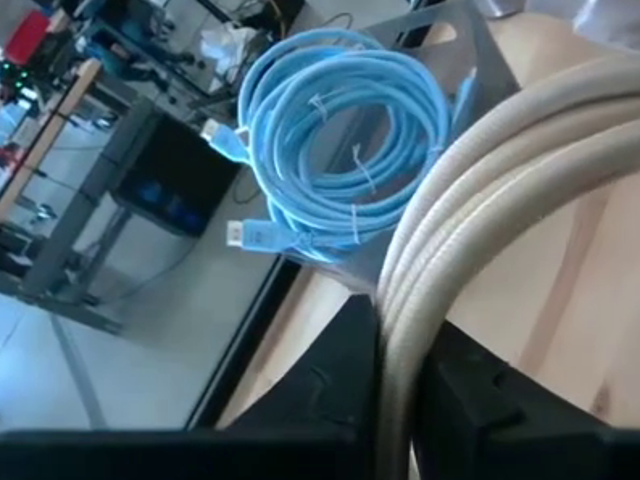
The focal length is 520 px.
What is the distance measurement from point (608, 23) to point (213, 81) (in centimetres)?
361.9

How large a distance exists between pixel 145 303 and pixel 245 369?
2676mm

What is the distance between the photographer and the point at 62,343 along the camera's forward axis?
142.77 inches

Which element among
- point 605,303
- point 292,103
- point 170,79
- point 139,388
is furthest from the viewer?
point 170,79

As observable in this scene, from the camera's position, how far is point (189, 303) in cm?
260.6

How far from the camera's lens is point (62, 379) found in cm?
332.4

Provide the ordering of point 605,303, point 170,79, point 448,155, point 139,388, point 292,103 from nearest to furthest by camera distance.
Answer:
point 448,155 < point 605,303 < point 292,103 < point 139,388 < point 170,79

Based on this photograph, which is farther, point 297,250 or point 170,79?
point 170,79

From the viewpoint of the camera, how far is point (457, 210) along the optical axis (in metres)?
0.09

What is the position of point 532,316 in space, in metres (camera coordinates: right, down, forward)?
(0.118, 0.042, 0.285)

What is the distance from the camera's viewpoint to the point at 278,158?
0.35 m

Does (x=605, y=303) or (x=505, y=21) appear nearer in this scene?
(x=605, y=303)

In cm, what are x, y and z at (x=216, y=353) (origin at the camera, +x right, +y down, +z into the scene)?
(-43.1, 47.6, 221.6)

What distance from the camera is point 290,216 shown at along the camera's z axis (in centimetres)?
33.7

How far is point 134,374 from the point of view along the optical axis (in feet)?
8.78

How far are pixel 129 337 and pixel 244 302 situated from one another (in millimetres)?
995

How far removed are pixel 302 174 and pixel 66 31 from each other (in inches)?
129.15

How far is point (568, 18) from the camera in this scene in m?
0.09

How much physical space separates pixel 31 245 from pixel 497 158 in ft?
10.33

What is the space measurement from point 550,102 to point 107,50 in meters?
3.67

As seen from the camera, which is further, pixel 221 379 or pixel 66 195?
pixel 66 195

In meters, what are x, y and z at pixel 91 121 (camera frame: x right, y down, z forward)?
(-1.362, -0.708, 3.141)

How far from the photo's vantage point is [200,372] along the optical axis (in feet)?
7.36
